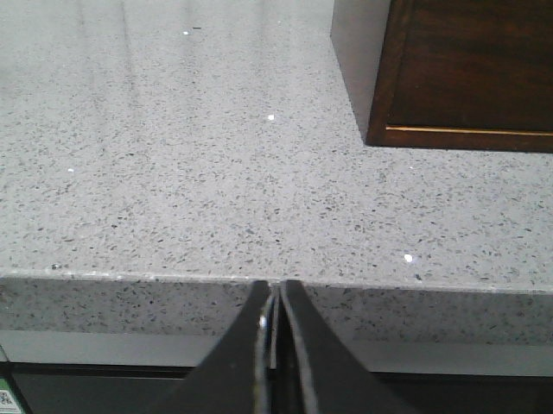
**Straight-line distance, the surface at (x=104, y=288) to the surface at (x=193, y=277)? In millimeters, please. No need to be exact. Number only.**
39

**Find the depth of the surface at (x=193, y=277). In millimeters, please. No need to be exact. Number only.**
185

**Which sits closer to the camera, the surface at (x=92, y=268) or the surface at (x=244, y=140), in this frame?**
surface at (x=92, y=268)

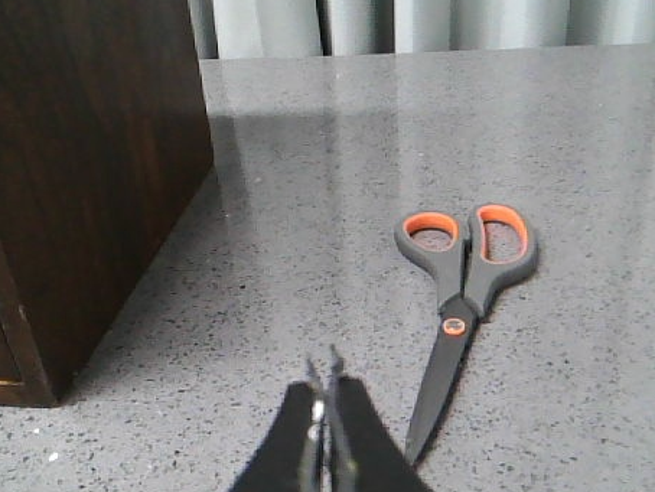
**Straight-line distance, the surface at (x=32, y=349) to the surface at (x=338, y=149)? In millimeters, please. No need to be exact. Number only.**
296

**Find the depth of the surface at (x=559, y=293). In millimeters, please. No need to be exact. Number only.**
362

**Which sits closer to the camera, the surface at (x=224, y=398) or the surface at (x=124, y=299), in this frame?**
surface at (x=224, y=398)

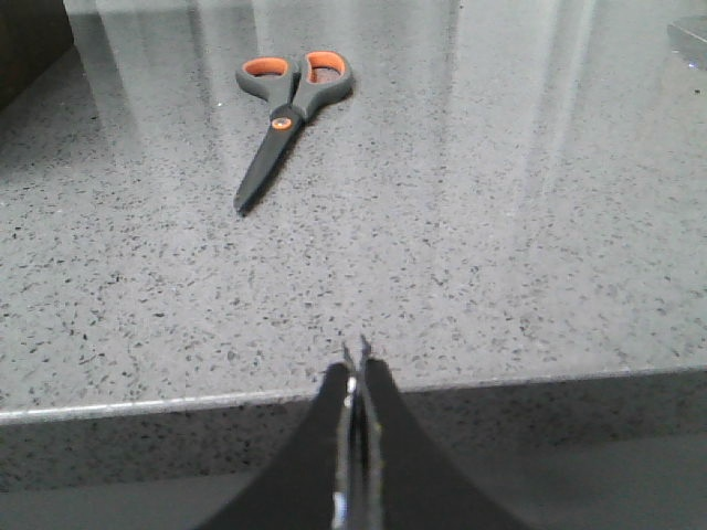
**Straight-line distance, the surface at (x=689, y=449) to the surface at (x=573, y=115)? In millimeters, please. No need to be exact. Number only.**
206

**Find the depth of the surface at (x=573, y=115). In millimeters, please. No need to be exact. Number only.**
324

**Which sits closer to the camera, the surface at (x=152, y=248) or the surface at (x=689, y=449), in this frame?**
surface at (x=689, y=449)

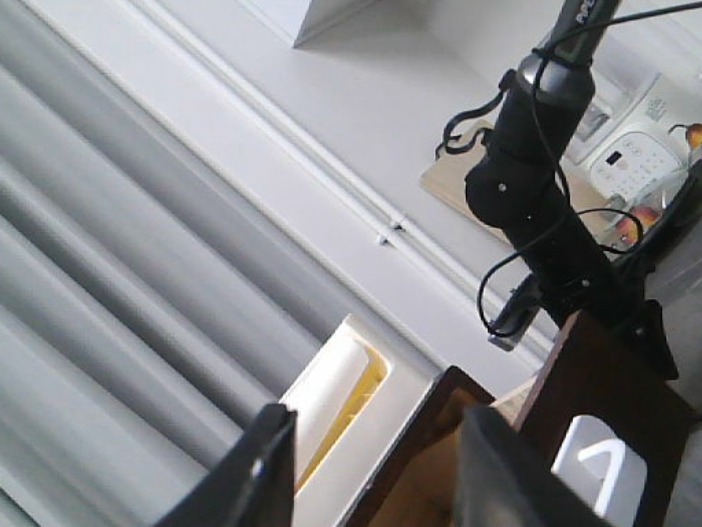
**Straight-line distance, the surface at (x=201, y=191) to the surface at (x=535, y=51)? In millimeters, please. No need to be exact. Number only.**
814

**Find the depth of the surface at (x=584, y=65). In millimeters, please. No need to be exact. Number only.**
448

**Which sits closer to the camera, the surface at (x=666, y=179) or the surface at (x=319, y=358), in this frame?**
surface at (x=319, y=358)

